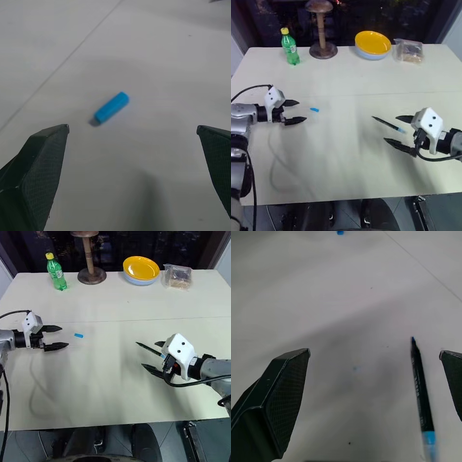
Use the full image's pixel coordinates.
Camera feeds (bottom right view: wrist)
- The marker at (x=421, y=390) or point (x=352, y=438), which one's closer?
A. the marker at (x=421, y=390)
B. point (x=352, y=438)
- B
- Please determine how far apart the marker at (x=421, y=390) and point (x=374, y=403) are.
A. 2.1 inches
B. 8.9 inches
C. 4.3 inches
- A
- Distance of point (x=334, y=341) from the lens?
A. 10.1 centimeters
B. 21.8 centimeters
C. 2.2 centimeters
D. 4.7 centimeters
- B
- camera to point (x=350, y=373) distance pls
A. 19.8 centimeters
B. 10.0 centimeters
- A
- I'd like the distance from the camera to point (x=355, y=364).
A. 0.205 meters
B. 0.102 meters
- A
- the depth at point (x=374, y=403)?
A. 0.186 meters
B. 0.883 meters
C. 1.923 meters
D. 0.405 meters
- A
